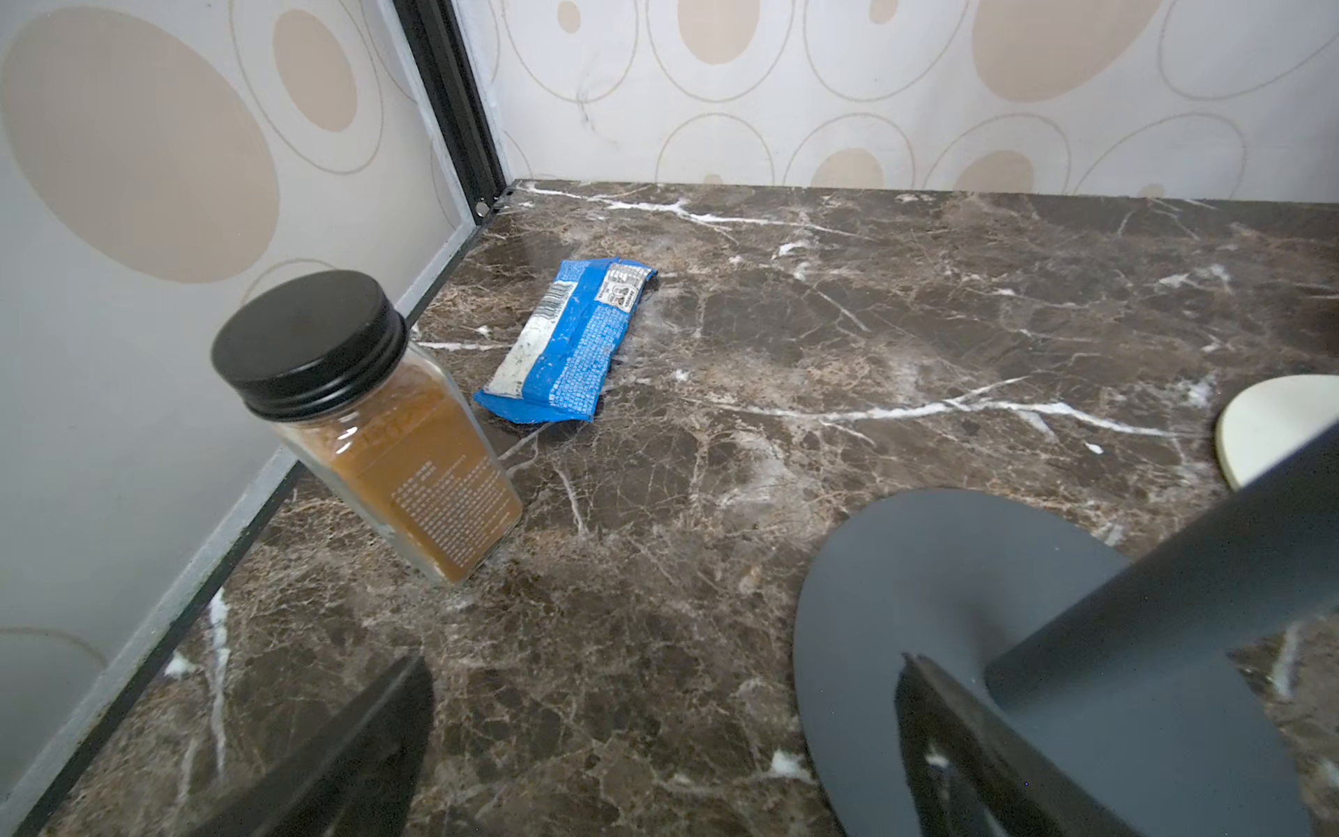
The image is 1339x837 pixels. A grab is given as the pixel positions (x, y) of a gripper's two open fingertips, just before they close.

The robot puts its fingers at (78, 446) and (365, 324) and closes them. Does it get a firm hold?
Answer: No

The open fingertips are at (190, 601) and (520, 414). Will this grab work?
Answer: No

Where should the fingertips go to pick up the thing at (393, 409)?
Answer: [[252, 476], [462, 342]]

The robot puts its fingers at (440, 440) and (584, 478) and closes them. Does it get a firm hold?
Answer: No

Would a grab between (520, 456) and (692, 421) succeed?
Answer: No

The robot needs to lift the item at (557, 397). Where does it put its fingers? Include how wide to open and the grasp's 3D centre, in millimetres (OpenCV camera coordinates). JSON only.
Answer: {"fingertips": [[526, 312], [649, 342]], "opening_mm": 81, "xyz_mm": [-45, -49, 272]}

